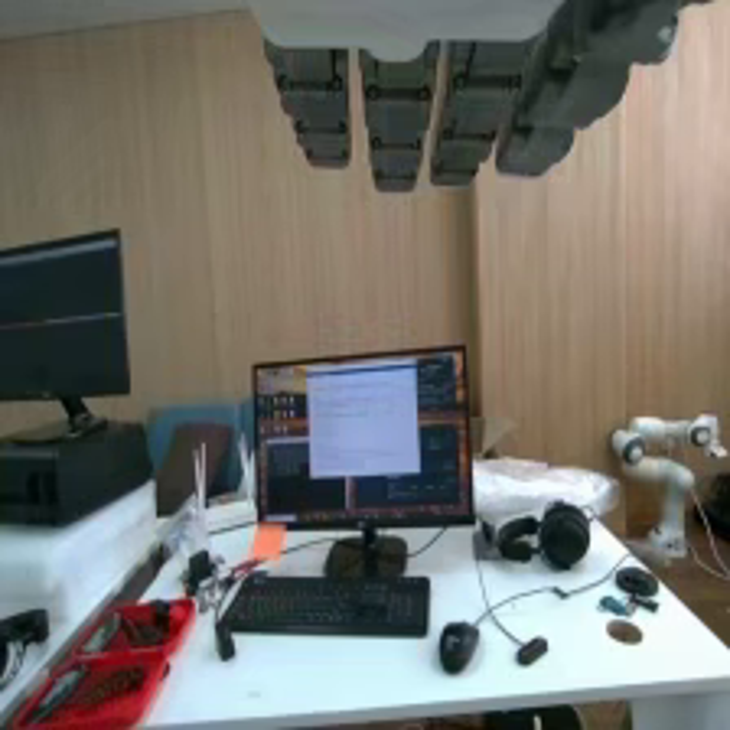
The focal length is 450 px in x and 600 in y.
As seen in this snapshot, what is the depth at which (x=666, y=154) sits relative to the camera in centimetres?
252.1

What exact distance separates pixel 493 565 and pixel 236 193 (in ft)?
7.711

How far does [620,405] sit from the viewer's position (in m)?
2.563

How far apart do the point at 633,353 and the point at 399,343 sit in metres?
1.361

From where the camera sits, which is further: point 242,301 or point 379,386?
point 242,301

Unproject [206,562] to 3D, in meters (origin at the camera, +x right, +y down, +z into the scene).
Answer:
(-0.408, 0.376, 1.116)

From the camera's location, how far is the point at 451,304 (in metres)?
2.775

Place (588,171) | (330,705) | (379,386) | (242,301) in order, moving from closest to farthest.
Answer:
(330,705)
(379,386)
(588,171)
(242,301)

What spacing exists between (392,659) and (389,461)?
13.91 inches

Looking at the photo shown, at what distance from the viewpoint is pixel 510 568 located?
1029 millimetres

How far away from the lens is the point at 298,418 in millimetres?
1120

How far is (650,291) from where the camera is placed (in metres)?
2.545

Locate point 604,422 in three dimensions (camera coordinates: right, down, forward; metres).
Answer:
(1.355, 0.255, 2.563)

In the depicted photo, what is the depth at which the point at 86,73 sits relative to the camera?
108.67 inches

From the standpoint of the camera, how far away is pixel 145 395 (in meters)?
2.812

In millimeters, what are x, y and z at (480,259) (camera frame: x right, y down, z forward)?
(629, -446, 2532)

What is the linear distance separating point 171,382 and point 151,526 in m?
1.614

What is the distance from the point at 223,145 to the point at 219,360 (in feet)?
3.298

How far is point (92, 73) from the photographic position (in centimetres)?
275.9

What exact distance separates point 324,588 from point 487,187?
6.688ft

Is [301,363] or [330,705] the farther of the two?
[301,363]

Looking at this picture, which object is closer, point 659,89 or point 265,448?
point 265,448

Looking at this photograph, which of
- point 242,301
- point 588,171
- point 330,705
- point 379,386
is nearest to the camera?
point 330,705
